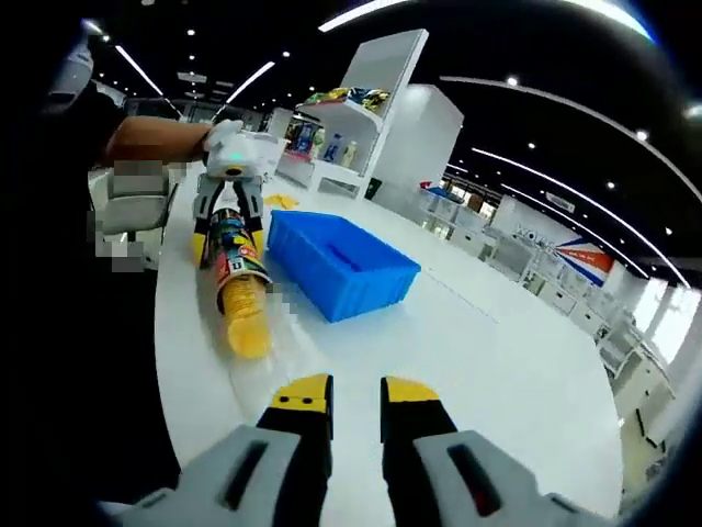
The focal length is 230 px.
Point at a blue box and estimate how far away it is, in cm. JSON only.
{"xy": [352, 275], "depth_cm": 26.0}
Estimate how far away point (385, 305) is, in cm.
36.4
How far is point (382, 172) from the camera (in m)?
2.992
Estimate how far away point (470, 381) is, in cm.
25.8
